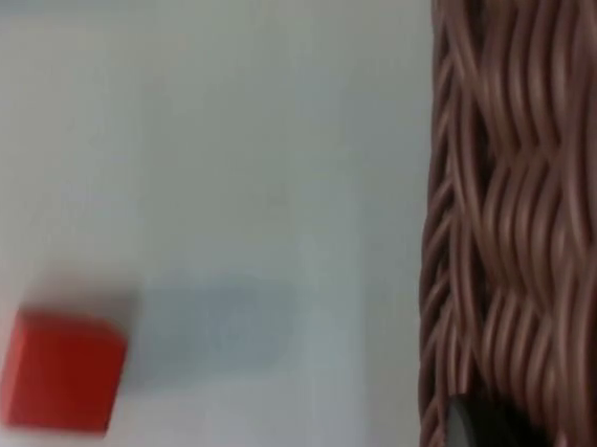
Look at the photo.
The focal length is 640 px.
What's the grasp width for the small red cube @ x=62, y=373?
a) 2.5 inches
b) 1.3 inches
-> b) 1.3 inches
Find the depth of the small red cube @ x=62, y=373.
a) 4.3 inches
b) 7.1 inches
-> b) 7.1 inches
